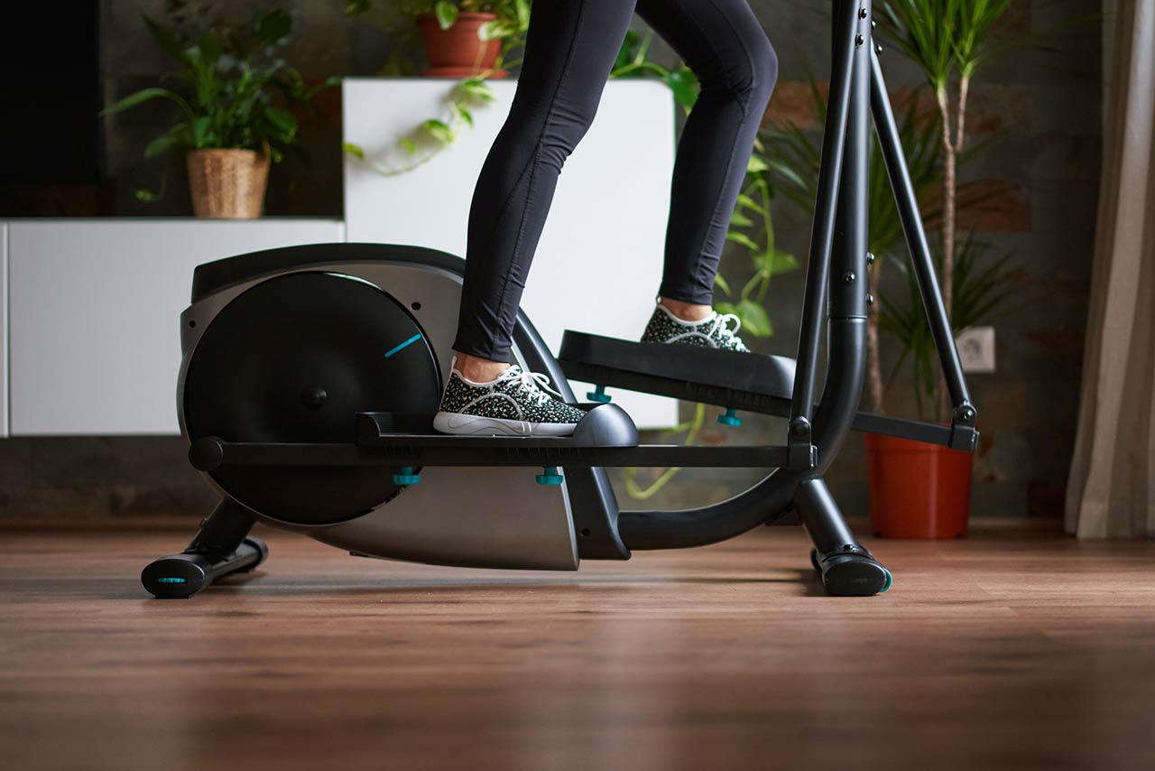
[request] Where along the depth axis is the black and white patterned sneaker seen at <505, 406>, counting from the camera? Roughly is fine.
[reply] Around 317 cm
[request] How far away does the terracotta pot seen at <917, 489> sit from the point where this was shot? Roughly is fine.
[reply] Around 442 cm
[request] Depth reading at the woven basket planter? Roughly is fine.
[reply] Around 462 cm
[request] Is it the metal frame tube seen at <915, 235> or point <130, 410> that's farther from the camera?
[reply] Point <130, 410>
